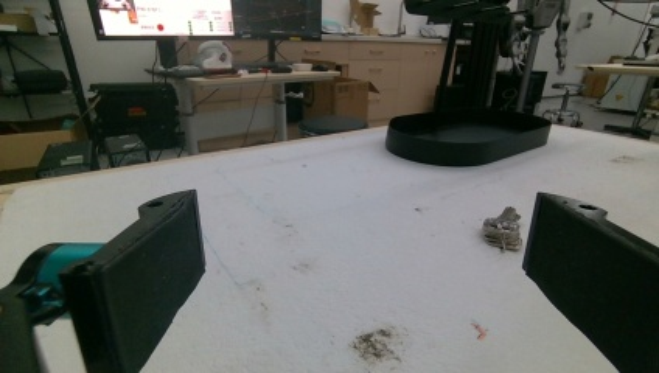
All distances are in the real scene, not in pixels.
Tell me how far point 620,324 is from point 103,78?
316.9 centimetres

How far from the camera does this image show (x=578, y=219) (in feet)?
0.252

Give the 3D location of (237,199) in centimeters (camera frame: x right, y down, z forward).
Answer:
(-8.6, 1.2, 31.2)

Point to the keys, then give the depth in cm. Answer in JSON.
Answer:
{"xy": [499, 230], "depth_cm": 25.3}

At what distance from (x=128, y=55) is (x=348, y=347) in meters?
3.082

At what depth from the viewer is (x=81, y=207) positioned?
295mm

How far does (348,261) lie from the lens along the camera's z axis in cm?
22.8

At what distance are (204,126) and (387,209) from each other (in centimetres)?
182.8

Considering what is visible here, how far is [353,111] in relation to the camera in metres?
2.427

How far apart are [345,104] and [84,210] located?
7.175 feet

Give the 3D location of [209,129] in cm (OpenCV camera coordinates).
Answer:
(-69.5, -32.7, 194.2)

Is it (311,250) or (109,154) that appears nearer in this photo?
(311,250)

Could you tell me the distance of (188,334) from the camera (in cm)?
16.8

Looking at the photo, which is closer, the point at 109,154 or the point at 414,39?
the point at 109,154

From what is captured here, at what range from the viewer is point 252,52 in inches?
84.27

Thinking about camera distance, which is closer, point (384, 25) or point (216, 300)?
point (216, 300)

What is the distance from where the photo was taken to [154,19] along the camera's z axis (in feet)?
4.718

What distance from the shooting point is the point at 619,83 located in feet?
11.801
